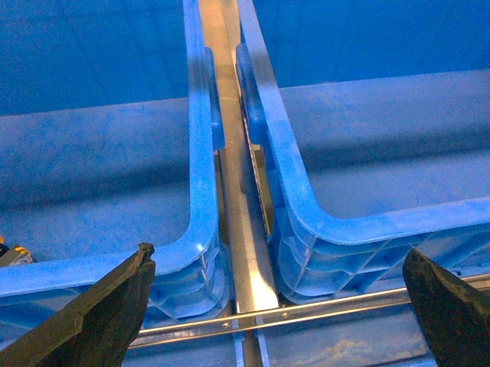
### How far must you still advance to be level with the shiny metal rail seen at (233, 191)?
22.7 centimetres.

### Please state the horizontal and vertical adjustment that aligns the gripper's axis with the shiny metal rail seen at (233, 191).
3.3 centimetres left, then 10.6 centimetres down.

